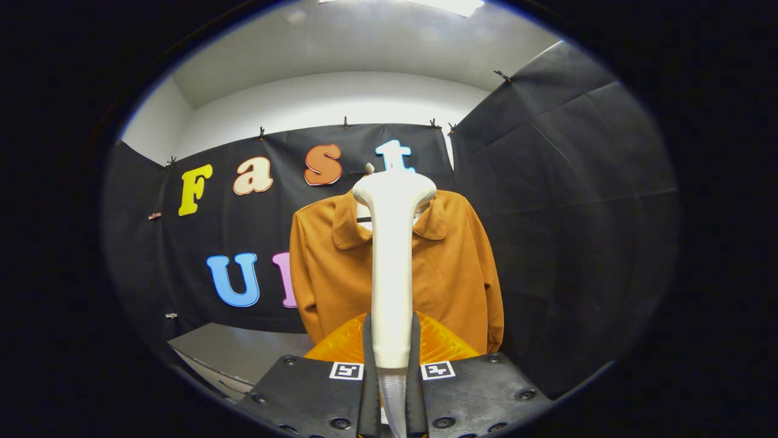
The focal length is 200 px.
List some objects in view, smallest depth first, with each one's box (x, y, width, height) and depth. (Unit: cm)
1. brown shirt: [289, 190, 215, 164], 39.3 cm
2. pink letter: [272, 252, 25, 56], 82.7 cm
3. yellow letter: [233, 157, 40, 38], 84.0 cm
4. orange letter: [304, 144, 38, 42], 96.4 cm
5. blue letter: [376, 140, 39, 33], 109.6 cm

